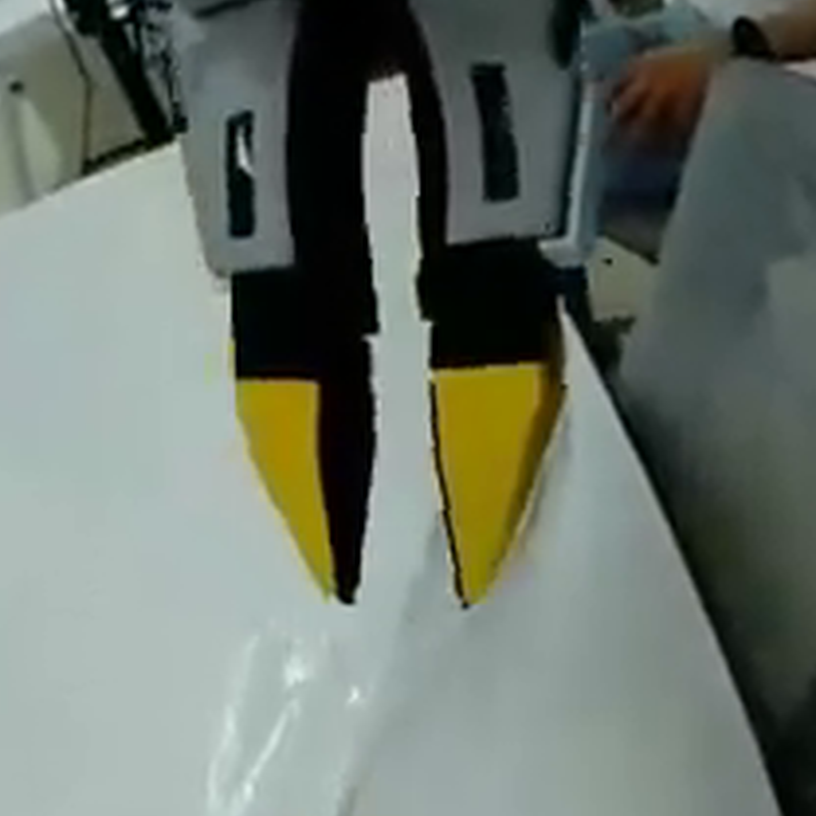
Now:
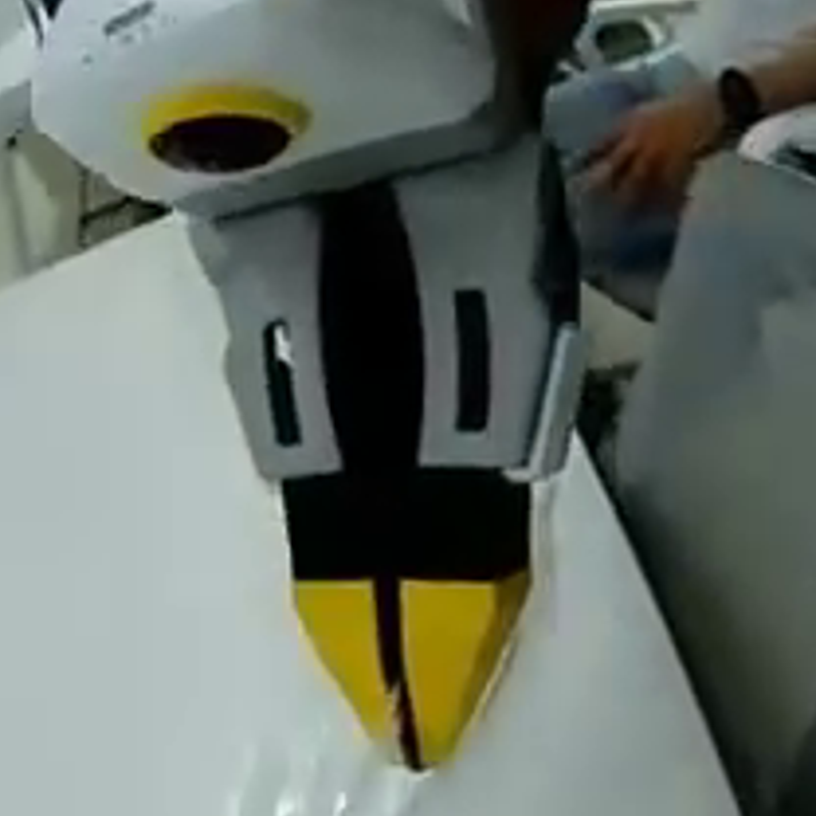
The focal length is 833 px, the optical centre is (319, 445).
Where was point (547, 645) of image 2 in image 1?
[551, 561]
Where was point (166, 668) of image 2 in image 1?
[154, 583]
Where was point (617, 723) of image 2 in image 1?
[624, 643]
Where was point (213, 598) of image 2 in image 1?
[204, 511]
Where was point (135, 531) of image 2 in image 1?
[126, 446]
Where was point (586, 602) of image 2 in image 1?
[592, 518]
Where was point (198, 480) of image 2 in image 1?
[192, 395]
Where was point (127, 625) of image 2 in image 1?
[115, 540]
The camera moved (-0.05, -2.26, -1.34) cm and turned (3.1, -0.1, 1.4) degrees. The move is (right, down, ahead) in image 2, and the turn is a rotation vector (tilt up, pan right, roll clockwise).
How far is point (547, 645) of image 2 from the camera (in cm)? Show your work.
In image 1: (551, 561)
Lens distortion: too large to triangulate
Estimated depth ≈ 33.9 cm
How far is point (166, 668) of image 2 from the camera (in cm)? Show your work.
In image 1: (154, 583)
Lens distortion: too large to triangulate
Estimated depth ≈ 40.4 cm
